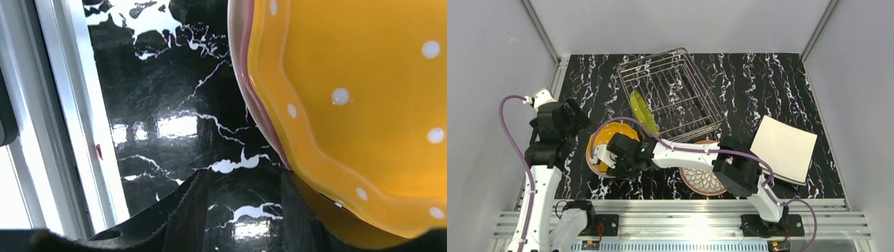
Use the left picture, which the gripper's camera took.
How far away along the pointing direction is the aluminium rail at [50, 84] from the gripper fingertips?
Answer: 2.5 inches
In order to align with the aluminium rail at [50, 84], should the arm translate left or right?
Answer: left
